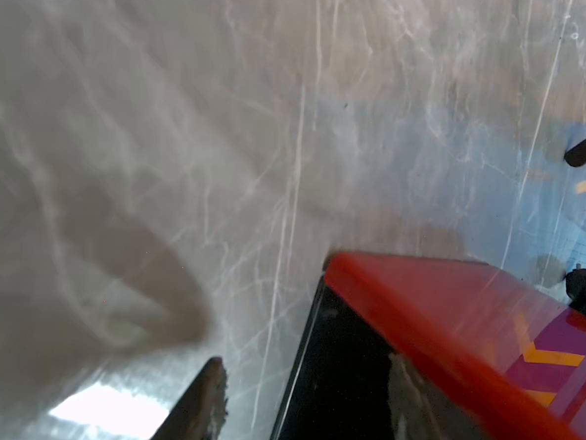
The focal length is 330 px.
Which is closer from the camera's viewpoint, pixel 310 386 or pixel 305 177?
pixel 305 177

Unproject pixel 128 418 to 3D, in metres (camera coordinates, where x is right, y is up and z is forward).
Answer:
(-0.046, -0.052, 0.103)

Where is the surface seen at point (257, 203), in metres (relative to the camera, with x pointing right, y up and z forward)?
(-0.011, 0.005, 0.105)

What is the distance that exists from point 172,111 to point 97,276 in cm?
4.2

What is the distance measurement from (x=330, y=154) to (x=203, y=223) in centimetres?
4.9

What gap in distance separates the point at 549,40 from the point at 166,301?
10.09 inches

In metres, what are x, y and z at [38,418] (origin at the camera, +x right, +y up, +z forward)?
(-0.061, -0.044, 0.088)

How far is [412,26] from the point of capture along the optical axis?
0.120m

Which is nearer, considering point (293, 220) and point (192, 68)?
point (192, 68)

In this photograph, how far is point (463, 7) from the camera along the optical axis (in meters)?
0.134

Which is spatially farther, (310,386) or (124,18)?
(310,386)

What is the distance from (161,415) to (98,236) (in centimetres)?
5.9

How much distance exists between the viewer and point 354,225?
5.37 inches

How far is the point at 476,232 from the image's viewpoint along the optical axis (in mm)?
210

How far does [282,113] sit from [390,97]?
2.02 inches

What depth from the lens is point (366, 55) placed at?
0.366 feet

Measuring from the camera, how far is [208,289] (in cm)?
10.4

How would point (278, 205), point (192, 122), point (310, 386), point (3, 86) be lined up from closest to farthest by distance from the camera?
point (3, 86) < point (192, 122) < point (278, 205) < point (310, 386)

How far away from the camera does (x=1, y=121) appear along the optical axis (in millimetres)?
65

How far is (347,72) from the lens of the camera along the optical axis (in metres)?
0.109

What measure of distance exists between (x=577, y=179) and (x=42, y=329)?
428 millimetres

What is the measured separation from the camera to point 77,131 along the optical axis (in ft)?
0.237

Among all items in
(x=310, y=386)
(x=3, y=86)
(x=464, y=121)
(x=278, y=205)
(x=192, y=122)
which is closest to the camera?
(x=3, y=86)
